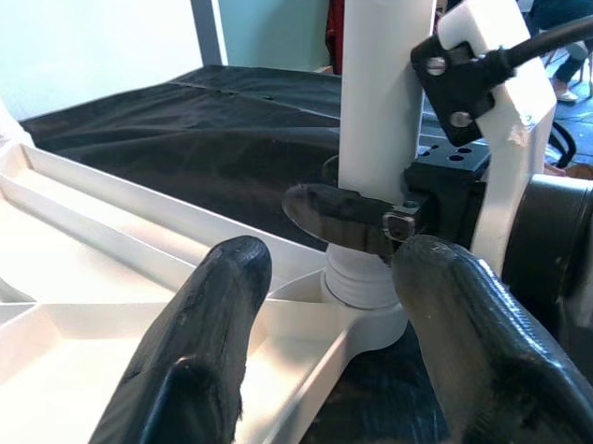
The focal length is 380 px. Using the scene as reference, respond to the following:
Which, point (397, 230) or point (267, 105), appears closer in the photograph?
point (397, 230)

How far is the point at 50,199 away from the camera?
31.8 cm

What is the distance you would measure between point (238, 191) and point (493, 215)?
0.843ft

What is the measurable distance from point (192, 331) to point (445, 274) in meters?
0.049

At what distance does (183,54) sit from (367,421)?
33.25 inches

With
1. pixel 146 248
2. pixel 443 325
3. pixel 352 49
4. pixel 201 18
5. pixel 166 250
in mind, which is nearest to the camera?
pixel 443 325

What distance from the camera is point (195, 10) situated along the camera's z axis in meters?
0.843

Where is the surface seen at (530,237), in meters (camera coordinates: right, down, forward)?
(0.080, 0.005, 0.129)

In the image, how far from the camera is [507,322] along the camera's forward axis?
0.201ft

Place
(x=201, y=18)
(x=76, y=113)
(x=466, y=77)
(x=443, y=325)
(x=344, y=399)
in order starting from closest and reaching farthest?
(x=443, y=325), (x=466, y=77), (x=344, y=399), (x=76, y=113), (x=201, y=18)

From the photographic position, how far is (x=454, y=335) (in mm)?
70

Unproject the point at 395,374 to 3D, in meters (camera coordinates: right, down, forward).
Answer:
(0.052, 0.080, 0.200)

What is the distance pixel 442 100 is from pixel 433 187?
0.033 m

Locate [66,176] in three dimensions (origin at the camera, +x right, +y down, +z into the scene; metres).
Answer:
(-0.226, -0.045, 0.376)

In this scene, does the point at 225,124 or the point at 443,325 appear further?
the point at 225,124

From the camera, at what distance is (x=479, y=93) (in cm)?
12.4

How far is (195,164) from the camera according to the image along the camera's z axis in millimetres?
389

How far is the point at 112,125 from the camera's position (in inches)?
21.25

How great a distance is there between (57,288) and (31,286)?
19 millimetres

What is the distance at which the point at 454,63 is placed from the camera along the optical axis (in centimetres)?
12.6

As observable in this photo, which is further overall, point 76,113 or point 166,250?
point 76,113

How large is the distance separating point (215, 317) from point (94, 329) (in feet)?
0.599

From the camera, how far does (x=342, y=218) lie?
16.2cm
